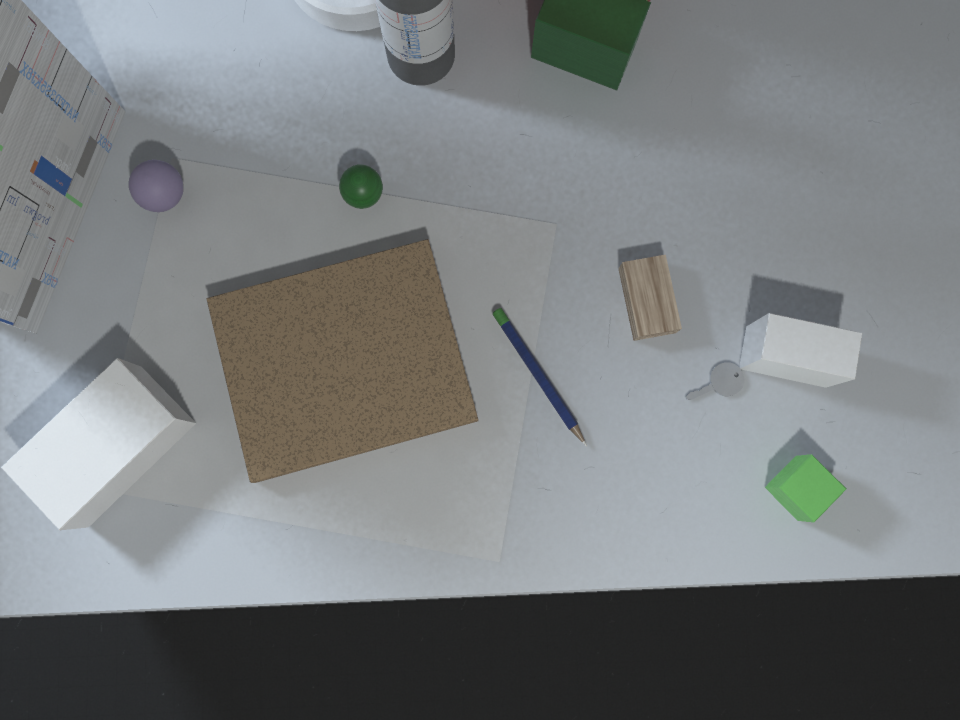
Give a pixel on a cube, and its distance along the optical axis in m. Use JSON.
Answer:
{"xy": [805, 488], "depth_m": 0.674}

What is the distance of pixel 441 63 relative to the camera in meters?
0.73

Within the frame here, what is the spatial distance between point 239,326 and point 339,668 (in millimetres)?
1024

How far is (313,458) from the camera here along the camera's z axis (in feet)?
2.26

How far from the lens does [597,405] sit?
72.0 cm

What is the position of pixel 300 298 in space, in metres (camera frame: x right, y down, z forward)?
(-0.146, -0.050, 0.709)

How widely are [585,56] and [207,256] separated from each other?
35.8cm

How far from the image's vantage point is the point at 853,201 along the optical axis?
74.6 cm

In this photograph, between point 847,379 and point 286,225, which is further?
point 286,225

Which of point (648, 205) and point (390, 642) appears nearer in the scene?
point (648, 205)

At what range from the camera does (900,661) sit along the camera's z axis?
1.56 metres

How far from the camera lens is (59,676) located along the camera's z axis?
1547 mm

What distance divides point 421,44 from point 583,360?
0.936 ft

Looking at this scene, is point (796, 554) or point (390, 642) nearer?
point (796, 554)

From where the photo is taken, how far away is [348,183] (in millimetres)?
710

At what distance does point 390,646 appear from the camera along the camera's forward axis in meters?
1.56

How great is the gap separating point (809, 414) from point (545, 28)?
1.257ft

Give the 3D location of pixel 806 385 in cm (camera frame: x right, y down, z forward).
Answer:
(27.1, 2.1, 72.3)

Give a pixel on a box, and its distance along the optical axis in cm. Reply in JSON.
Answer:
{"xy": [98, 446], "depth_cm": 66.1}
